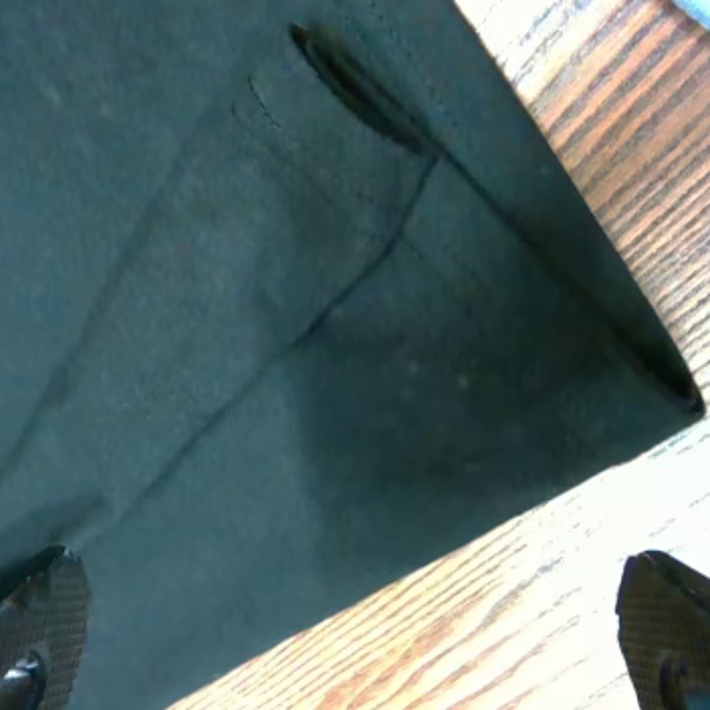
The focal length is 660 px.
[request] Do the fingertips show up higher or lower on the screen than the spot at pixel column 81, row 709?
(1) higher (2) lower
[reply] 1
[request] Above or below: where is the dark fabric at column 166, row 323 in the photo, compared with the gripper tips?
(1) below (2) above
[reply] 2
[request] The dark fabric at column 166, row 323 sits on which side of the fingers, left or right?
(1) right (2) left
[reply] 2
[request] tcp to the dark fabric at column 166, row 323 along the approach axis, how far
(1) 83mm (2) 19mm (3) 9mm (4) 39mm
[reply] 1
